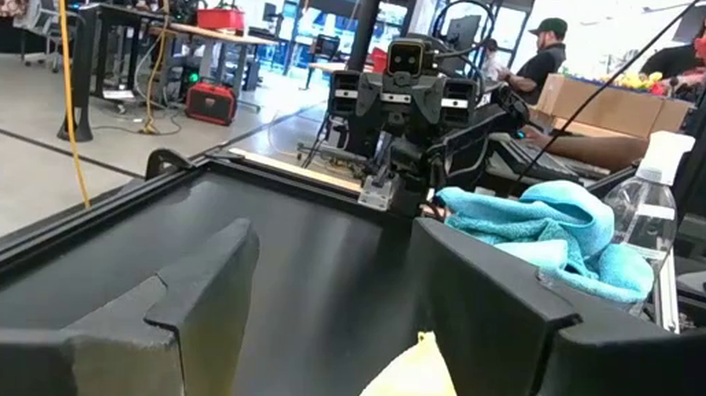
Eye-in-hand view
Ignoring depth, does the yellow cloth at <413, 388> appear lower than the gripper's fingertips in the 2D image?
Yes
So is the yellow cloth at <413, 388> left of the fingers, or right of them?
Right
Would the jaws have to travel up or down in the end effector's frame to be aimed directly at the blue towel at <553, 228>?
Down
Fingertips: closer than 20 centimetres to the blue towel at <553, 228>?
No
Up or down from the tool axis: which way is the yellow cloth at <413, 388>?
Down
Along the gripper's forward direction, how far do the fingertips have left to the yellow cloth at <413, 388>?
62 millimetres
